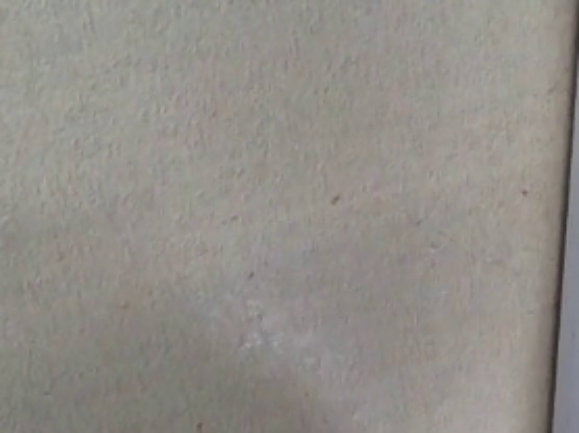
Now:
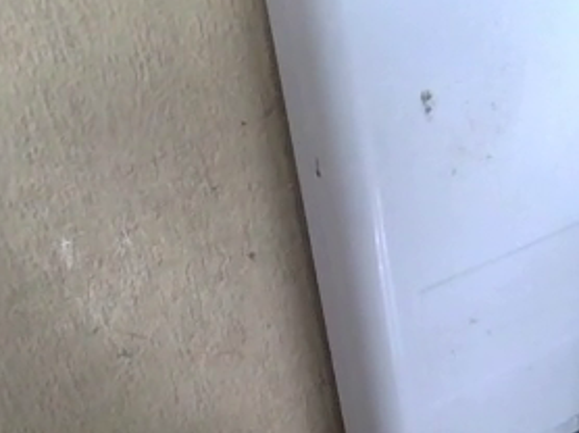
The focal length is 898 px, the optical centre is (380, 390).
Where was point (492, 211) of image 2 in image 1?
out of view
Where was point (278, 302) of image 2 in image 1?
[535, 232]
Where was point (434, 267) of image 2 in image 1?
out of view
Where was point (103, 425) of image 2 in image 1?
[408, 296]
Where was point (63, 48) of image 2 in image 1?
[438, 22]
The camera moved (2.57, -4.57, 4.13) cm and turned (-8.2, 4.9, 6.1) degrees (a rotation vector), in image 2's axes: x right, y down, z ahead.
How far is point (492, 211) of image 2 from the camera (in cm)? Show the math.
Same point in image 1: out of view, so can't triangulate
Depth by eye ≈ 12.4 cm
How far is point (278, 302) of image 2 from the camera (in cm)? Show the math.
Same point in image 1: (535, 232)
Lens distortion: small
Without the rotation = (535, 232) rotated by (8.2, -4.9, -6.1) degrees = (436, 86)
Disparity in y = 86 − 302 = -216 px
Pixels from centre = 86 − 390 = -304 px
Depth = (focal length × move down − pixels from centre × move ahead) ÷ disparity = (898 × (-4.57) − (-304) × 4.13) ÷ (-216) = (-4103.86 − (-1255.52)) ÷ (-216) = -2848.34 ÷ (-216) = 13.2 cm
